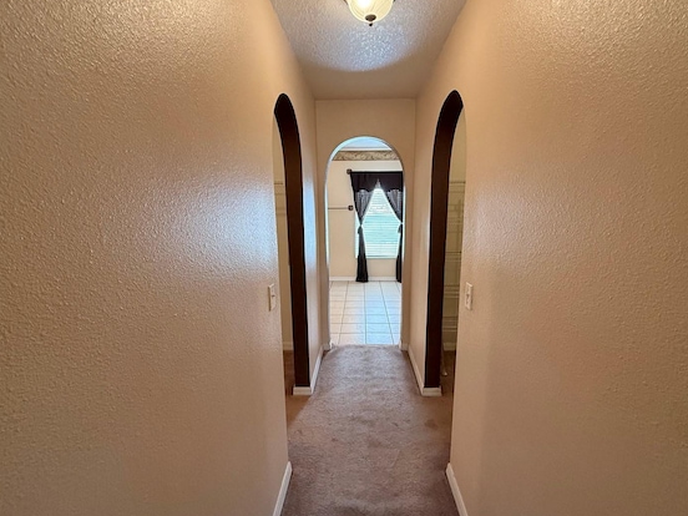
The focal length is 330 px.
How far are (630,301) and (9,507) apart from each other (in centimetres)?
93

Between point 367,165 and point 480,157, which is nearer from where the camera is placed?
point 480,157

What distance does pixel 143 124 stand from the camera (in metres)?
0.64

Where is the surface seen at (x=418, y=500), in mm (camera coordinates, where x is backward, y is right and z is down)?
(-1635, 375, 1219)

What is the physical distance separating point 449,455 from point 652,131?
1958 mm

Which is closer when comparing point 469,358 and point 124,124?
point 124,124

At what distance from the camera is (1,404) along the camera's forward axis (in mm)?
389

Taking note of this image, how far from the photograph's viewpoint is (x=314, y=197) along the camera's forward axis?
280 cm

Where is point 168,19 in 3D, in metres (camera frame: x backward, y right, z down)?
(-0.71, -0.36, -0.50)

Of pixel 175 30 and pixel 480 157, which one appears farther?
pixel 480 157

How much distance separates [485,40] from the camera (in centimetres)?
122

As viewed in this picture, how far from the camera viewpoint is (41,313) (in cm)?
44

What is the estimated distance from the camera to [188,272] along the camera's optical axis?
794 mm

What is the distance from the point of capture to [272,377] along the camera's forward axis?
147cm

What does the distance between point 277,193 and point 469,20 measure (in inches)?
88.0

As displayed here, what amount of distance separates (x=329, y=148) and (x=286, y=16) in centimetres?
133

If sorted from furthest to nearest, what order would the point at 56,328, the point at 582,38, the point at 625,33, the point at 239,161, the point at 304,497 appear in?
the point at 304,497 → the point at 239,161 → the point at 582,38 → the point at 625,33 → the point at 56,328

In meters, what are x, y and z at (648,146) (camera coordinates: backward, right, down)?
(-0.52, 0.49, -0.18)

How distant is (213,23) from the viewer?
928 mm

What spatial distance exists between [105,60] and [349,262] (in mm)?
6132

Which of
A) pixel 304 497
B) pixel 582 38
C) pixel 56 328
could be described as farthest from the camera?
pixel 304 497

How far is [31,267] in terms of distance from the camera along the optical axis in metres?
0.43

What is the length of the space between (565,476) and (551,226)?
60 cm
